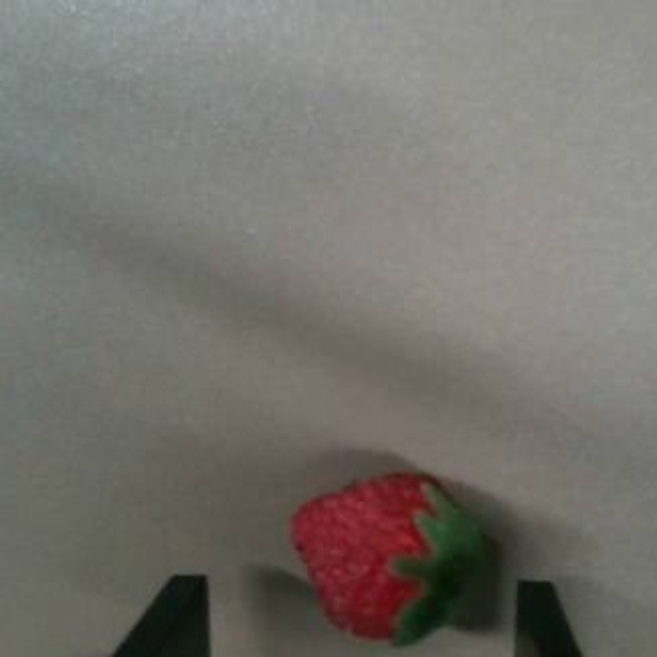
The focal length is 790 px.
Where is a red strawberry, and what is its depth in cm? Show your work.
Location: (389, 546)
Endpoints: (318, 591), (471, 522)
Span in pixels = sqrt((471 - 318)^2 + (591 - 522)^2) = 168 px
True span ≈ 3.1 cm
Distance = focal length * true span / span in pixels = 790 * 3.1 / 168 = 14.6 cm
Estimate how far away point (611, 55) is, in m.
0.14
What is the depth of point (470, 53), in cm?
14.2
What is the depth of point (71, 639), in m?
0.17
